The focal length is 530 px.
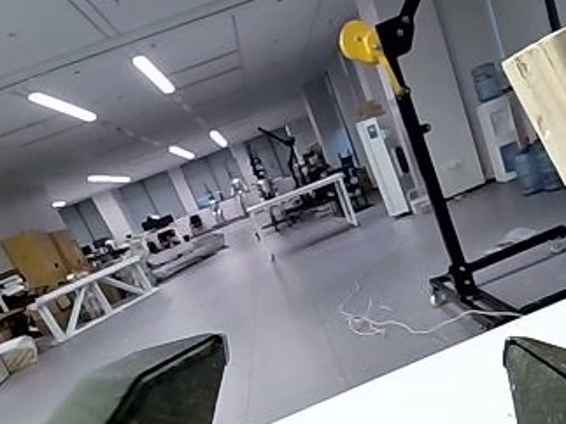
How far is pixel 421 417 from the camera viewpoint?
0.41 m

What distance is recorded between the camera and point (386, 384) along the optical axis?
49.4 centimetres

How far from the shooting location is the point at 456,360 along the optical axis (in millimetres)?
481

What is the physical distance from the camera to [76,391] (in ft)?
0.24
